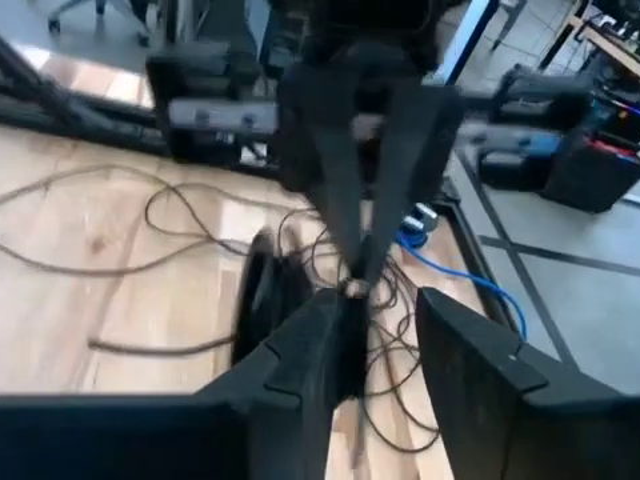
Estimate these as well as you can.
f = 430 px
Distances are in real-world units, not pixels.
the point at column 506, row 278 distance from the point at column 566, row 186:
102 cm
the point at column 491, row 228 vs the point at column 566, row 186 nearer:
The point at column 491, row 228
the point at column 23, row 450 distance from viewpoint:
3 cm
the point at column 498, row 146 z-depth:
19 cm
